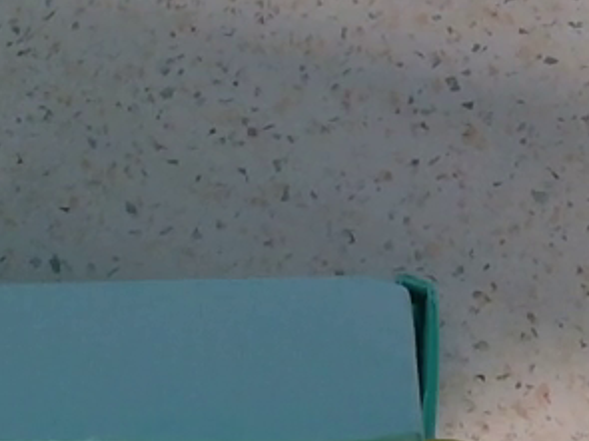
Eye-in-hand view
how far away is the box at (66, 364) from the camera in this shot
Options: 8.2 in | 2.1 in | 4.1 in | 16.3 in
4.1 in
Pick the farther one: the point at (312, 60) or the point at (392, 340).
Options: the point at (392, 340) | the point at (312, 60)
the point at (312, 60)
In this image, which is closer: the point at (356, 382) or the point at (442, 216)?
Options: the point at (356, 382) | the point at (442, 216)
the point at (356, 382)
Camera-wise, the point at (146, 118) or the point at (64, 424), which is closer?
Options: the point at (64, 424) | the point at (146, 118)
the point at (64, 424)
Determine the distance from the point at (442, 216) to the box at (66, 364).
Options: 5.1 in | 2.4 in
5.1 in
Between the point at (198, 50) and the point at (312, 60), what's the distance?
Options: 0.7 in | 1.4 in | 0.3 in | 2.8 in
1.4 in
